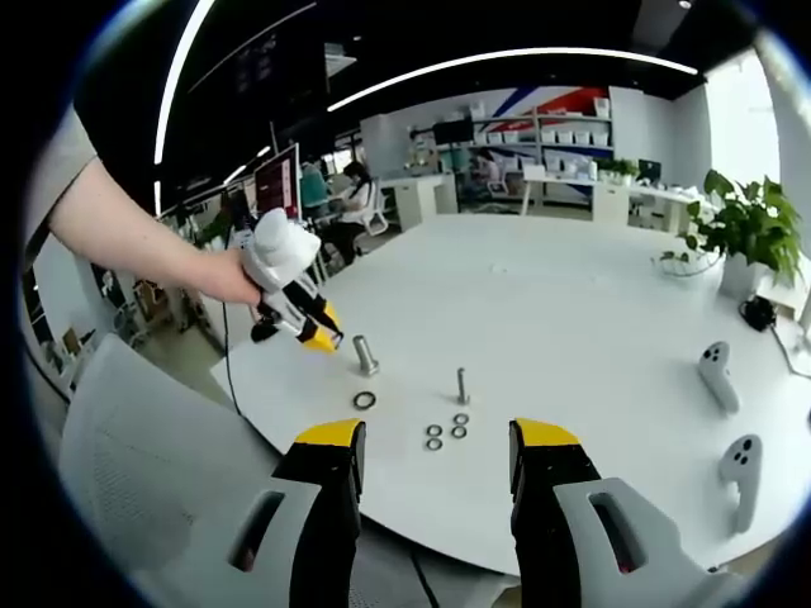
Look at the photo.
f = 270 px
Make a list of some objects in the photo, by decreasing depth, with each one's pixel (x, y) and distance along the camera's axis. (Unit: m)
- computer monitor: [456, 131], 3.518 m
- white desk: [420, 199], 3.501 m
- white chair: [378, 199], 2.712 m
- white desk: [611, 202], 2.158 m
- computer monitor: [276, 181], 0.704 m
- white desk: [474, 324], 0.468 m
- metal bolt: [369, 365], 0.387 m

